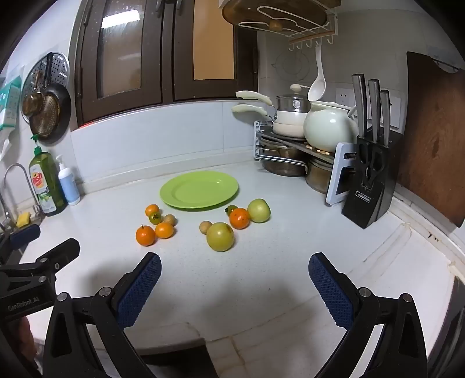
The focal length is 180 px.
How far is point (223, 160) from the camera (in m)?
0.685
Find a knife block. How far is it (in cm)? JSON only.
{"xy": [368, 200], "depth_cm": 31.8}
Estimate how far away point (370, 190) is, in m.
0.311
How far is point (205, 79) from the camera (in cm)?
57.4
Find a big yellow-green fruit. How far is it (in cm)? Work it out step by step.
Position in the image: (220, 234)
Endpoints: (220, 222), (220, 251)
Apparent span = 251 − 222 = 29 px
True span ≈ 5.1 cm
Depth = focal length × true span ÷ apparent span = 180 × 5.1 ÷ 29 = 31.7 cm
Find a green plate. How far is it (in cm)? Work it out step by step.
Position in the image: (200, 189)
Endpoints: (160, 193), (238, 186)
Apparent span = √((238 − 160)² + (193 − 186)²) = 78 px
True span ≈ 21.6 cm
Depth = focal length × true span ÷ apparent span = 180 × 21.6 ÷ 78 = 49.8 cm
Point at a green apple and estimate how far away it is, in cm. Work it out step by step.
Position in the image: (259, 210)
Endpoints: (254, 199), (263, 222)
Apparent span = √((263 − 254)² + (222 − 199)²) = 25 px
True span ≈ 4.9 cm
Depth = focal length × true span ÷ apparent span = 180 × 4.9 ÷ 25 = 35.3 cm
